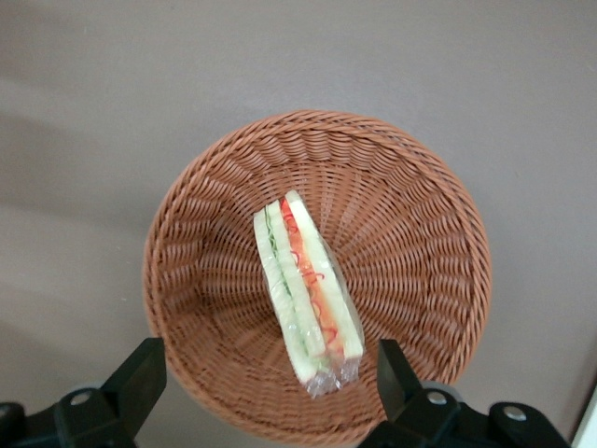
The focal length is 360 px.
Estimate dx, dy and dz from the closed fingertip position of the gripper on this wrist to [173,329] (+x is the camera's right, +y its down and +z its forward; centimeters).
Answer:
(-10.1, 3.7, 15.7)

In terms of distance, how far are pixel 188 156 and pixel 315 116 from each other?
134 mm

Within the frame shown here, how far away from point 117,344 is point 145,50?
29.0 cm

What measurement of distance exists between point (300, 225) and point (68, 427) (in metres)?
0.208

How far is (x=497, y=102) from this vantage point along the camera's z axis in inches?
13.12

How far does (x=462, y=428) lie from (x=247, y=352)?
11.22 inches

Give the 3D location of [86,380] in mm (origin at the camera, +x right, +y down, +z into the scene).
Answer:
(-226, 160, 379)

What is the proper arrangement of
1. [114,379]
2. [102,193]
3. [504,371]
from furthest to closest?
[504,371] > [102,193] > [114,379]

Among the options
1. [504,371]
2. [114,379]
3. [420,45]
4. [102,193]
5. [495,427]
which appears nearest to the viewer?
[495,427]

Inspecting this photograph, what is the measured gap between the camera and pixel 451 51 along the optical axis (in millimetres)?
327

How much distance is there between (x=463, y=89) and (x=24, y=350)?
1.665ft

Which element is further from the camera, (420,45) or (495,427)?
(420,45)

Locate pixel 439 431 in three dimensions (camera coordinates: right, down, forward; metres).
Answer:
(0.035, 0.051, 0.090)

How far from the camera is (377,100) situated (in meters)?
0.334

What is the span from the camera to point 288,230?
11.29 inches

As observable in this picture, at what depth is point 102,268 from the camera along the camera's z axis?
0.360 metres

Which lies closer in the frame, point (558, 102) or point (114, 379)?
point (114, 379)

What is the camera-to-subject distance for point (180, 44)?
32.8cm

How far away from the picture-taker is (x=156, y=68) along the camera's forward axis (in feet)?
1.088

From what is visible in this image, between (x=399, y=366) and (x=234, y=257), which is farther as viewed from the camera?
(x=234, y=257)

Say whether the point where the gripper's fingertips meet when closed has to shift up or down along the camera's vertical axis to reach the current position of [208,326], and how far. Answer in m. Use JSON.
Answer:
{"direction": "down", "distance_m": 0.042}

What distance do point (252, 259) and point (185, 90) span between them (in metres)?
0.169

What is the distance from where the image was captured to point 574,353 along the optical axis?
1.211 ft

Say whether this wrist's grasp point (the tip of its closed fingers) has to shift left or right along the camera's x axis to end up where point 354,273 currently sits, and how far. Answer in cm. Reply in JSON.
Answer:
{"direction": "right", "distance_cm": 6.3}

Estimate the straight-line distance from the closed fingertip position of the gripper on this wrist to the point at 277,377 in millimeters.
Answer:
217

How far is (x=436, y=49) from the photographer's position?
1.073ft

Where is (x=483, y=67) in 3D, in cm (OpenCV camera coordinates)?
(16.7, -14.8, 32.9)
